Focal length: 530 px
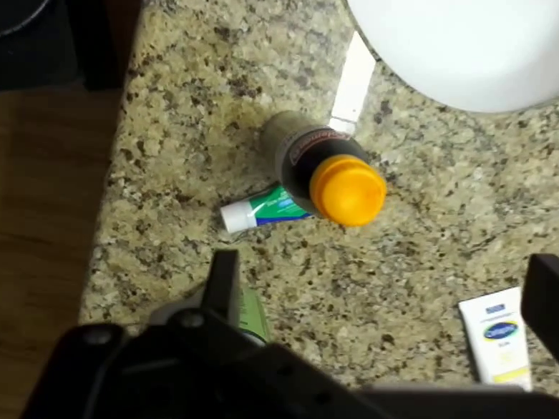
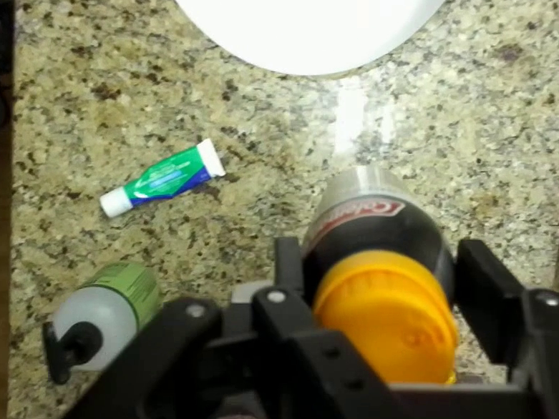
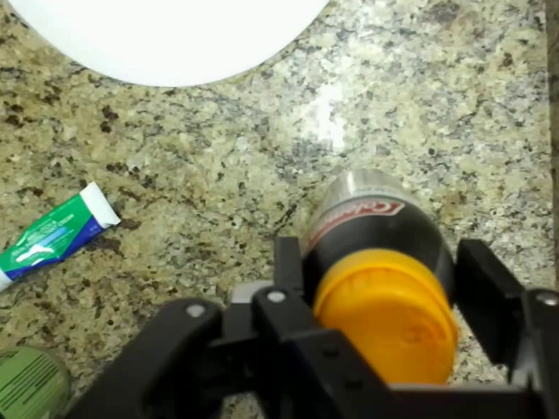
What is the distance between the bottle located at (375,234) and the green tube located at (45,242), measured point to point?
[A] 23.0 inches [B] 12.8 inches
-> B
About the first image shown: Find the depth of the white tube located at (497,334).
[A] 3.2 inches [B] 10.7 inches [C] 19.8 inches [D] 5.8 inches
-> C
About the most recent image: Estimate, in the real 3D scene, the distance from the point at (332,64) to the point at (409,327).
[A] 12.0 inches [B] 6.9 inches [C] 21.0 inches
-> A
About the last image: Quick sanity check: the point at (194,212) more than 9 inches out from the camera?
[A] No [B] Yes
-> B
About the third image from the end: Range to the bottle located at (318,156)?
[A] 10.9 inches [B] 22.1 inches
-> A
